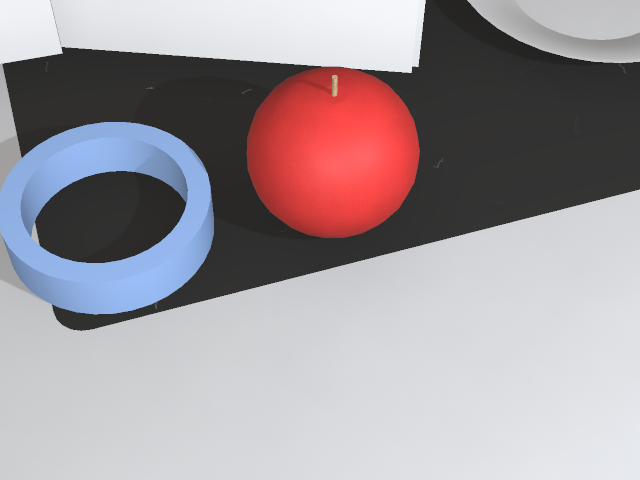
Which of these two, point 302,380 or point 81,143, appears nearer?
point 302,380

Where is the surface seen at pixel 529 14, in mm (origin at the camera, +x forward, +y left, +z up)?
(601, -118, 127)

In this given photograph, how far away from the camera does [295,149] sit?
0.454m

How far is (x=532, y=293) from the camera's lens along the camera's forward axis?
486 millimetres

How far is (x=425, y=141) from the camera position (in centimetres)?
54.5

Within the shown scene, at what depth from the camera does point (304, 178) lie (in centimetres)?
45.5

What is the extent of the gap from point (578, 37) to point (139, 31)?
241 mm

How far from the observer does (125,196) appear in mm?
520

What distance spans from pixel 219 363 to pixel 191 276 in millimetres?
49

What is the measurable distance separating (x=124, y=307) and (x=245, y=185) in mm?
91

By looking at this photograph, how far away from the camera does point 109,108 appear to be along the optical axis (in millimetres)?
557

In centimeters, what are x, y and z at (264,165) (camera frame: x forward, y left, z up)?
(46.5, 2.4, 3.3)

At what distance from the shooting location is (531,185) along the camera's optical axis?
1.728 feet

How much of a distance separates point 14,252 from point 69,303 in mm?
33

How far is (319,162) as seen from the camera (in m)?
0.451

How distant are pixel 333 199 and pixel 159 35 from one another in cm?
17.5

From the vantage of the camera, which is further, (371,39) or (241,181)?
(371,39)

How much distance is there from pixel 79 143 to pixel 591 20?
29.3cm

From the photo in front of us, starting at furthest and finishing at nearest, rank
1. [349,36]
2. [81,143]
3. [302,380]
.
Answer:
[349,36], [81,143], [302,380]

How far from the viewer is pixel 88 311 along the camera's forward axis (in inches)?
18.70

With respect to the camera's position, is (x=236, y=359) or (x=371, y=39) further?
(x=371, y=39)

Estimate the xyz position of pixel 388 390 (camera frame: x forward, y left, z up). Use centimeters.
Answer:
(45.4, -2.9, -6.4)

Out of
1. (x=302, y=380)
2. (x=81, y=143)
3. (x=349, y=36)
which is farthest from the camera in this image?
(x=349, y=36)
